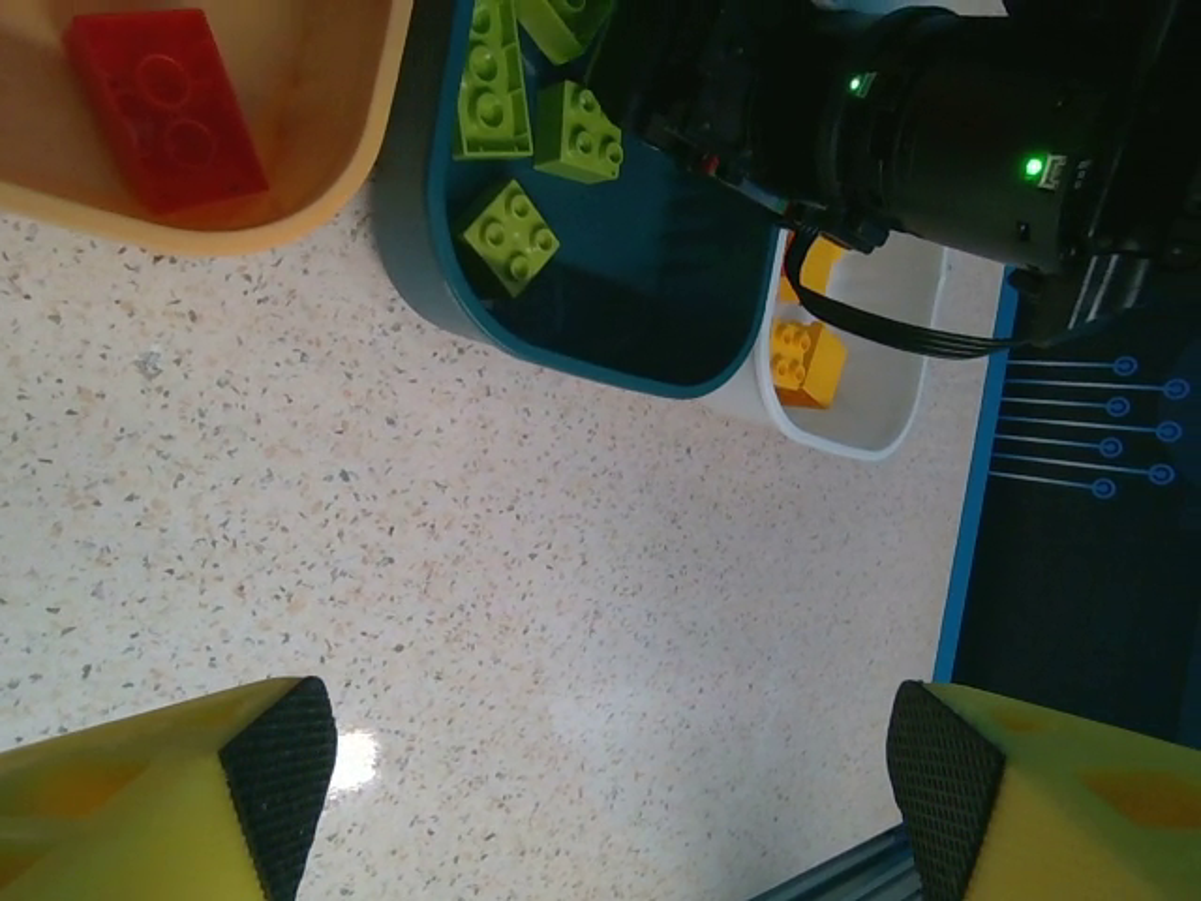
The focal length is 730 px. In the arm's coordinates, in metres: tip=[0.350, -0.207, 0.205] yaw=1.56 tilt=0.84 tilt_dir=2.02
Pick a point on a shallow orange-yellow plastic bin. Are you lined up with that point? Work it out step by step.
Shallow orange-yellow plastic bin: at (314, 64)
Going straight down, the gripper lands at: (186, 498)
Gap right in the image: about 0.037 m
Gap up in the image: about 0.133 m
Image right, in the arm's axes = (cos(yaw), sin(yaw)) = (cos(1.56), sin(1.56)) = (0.011, 1.000)
Image up, in the arm's axes = (-sin(yaw), cos(yaw)) = (-1.000, 0.011)
Move = gap right * image right + gap up * image up = 0.037 * (0.011, 1.000) + 0.133 * (-1.000, 0.011) = (-0.133, 0.038) m
New position = tip + move = (0.350, -0.207) + (-0.133, 0.038) = (0.217, -0.169) m
Length of the move = sqrt((-0.133)^2 + 0.038^2) = 0.138 m
Lined up (within 0.02 m)? 0.138 >= 0.02, so no
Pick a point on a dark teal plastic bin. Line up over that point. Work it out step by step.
Dark teal plastic bin: at (648, 301)
Going straight down, the gripper lands at: (186, 498)
Gap right in the image: about 0.187 m
Gap up in the image: about 0.069 m
Image right, in the arm's axes = (cos(yaw), sin(yaw)) = (cos(1.56), sin(1.56)) = (0.011, 1.000)
Image up, in the arm's axes = (-sin(yaw), cos(yaw)) = (-1.000, 0.011)
Move = gap right * image right + gap up * image up = 0.187 * (0.011, 1.000) + 0.069 * (-1.000, 0.011) = (-0.067, 0.188) m
New position = tip + move = (0.350, -0.207) + (-0.067, 0.188) = (0.283, -0.019) m
Length of the move = sqrt((-0.067)^2 + 0.188^2) = 0.200 m
Lined up before moving (within 0.02 m)? 0.200 >= 0.02, so no
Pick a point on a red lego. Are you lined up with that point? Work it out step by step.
Red lego: at (152, 70)
Going straight down, the gripper lands at: (186, 498)
Gap right in the image: about -0.007 m
Gap up in the image: about 0.121 m
Image right, in the arm's axes = (cos(yaw), sin(yaw)) = (cos(1.56), sin(1.56)) = (0.011, 1.000)
Image up, in the arm's axes = (-sin(yaw), cos(yaw)) = (-1.000, 0.011)
Move = gap right * image right + gap up * image up = -0.007 * (0.011, 1.000) + 0.121 * (-1.000, 0.011) = (-0.121, -0.006) m
New position = tip + move = (0.350, -0.207) + (-0.121, -0.006) = (0.229, -0.213) m
Length of the move = sqrt((-0.121)^2 + (-0.006)^2) = 0.121 m
Lined up (within 0.02 m)? 0.121 >= 0.02, so no
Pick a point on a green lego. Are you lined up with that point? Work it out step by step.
Green lego: at (507, 233)
Going straight down, the gripper lands at: (186, 498)
Gap right in the image: about 0.108 m
Gap up in the image: about 0.090 m
Image right, in the arm's axes = (cos(yaw), sin(yaw)) = (cos(1.56), sin(1.56)) = (0.011, 1.000)
Image up, in the arm's axes = (-sin(yaw), cos(yaw)) = (-1.000, 0.011)
Move = gap right * image right + gap up * image up = 0.108 * (0.011, 1.000) + 0.090 * (-1.000, 0.011) = (-0.089, 0.109) m
New position = tip + move = (0.350, -0.207) + (-0.089, 0.109) = (0.261, -0.098) m
Length of the move = sqrt((-0.089)^2 + 0.109^2) = 0.141 m
Lined up (within 0.02 m)? 0.141 >= 0.02, so no
